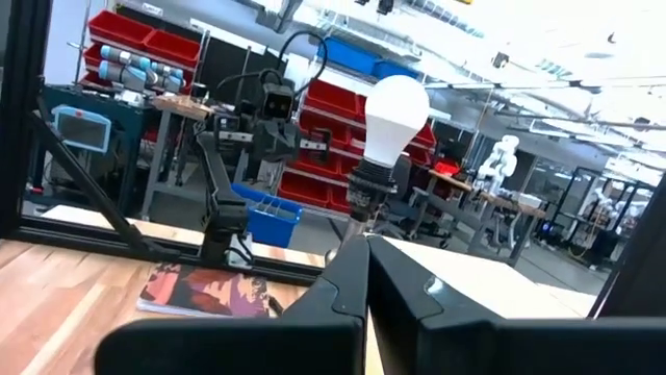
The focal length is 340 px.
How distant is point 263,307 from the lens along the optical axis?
0.631 metres

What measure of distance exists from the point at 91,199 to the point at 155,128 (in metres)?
2.289

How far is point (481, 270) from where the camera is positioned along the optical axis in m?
1.223

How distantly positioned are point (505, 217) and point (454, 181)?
0.626m

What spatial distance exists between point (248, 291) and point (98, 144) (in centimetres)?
216.2

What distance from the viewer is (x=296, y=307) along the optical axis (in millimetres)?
60

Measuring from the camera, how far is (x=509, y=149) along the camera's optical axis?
122.69 inches

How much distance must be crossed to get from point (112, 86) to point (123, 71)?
13.9cm

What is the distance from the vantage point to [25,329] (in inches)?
17.26

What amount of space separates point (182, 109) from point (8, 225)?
1.920 metres

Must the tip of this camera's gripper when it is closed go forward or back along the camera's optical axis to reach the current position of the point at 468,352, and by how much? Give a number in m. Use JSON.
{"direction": "back", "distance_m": 0.066}

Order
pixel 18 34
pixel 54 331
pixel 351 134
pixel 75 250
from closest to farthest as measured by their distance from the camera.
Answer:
pixel 54 331 → pixel 18 34 → pixel 75 250 → pixel 351 134

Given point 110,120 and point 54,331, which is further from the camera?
point 110,120

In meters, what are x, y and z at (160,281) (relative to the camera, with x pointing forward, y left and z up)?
(0.612, 0.320, -0.172)

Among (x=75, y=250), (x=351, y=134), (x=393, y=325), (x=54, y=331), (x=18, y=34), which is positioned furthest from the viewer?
(x=351, y=134)

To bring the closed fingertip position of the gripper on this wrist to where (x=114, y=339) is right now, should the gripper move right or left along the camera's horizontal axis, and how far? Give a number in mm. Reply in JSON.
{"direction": "left", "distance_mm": 33}

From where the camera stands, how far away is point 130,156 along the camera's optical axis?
235.7 centimetres

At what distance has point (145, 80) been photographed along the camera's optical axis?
8.063 feet

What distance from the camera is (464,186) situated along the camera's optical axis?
3523 millimetres

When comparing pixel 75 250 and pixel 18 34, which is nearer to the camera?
pixel 18 34

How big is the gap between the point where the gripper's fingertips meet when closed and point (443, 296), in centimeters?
4.5

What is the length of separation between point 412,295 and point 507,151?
11.376ft

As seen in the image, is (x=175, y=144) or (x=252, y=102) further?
(x=175, y=144)

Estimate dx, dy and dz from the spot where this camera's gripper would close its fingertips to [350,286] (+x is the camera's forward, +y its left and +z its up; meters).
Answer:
(-0.040, 0.007, -0.002)

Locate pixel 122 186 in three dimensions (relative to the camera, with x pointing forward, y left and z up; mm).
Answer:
(2377, 1520, 9)

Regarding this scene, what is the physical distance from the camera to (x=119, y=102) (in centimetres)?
225.8

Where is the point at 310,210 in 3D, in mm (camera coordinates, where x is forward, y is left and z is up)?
(3653, 265, -246)
